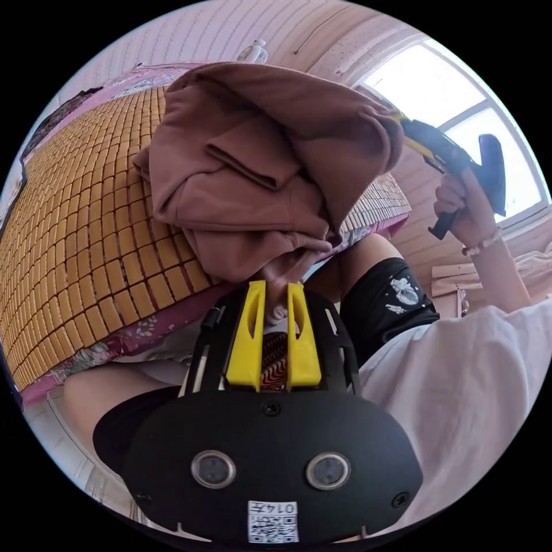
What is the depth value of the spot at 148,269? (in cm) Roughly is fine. It's about 20 centimeters away.
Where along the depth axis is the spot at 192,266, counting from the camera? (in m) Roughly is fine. I'd estimate 0.23 meters.
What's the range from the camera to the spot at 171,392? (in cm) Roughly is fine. About 19 centimeters from the camera.
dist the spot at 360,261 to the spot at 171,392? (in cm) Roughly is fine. Looks like 58 centimeters.
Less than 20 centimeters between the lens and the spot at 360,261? No.
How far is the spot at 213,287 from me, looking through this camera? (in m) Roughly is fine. 0.25 meters.
